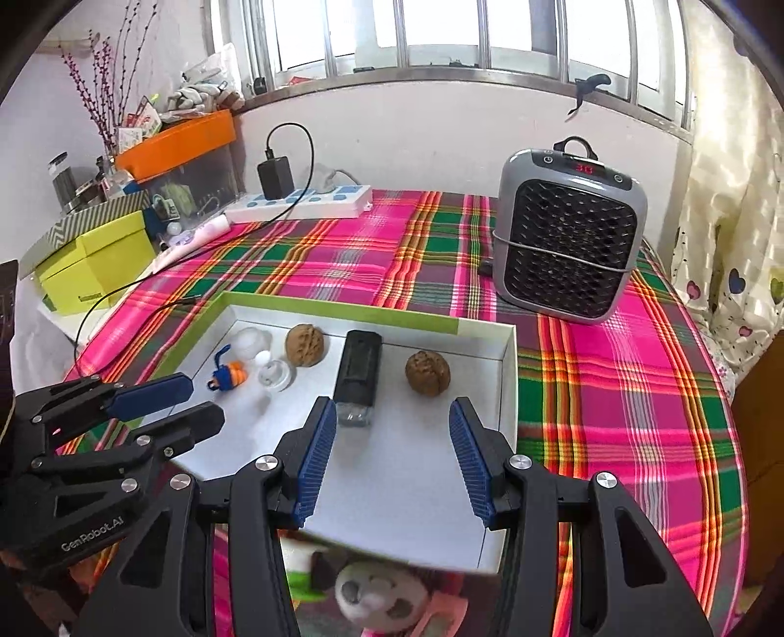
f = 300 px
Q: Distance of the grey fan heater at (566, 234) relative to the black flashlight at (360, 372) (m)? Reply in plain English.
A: The estimated distance from the grey fan heater at (566, 234) to the black flashlight at (360, 372) is 0.168 m.
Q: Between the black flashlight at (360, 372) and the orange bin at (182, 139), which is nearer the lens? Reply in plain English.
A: Weighing the orange bin at (182, 139) against the black flashlight at (360, 372) for camera distance, the nearer is the black flashlight.
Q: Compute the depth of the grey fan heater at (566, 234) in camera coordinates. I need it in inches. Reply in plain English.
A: In camera coordinates, the grey fan heater at (566, 234) has a depth of 7.0 in.
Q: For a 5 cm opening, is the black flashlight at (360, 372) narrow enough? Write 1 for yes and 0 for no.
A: 1
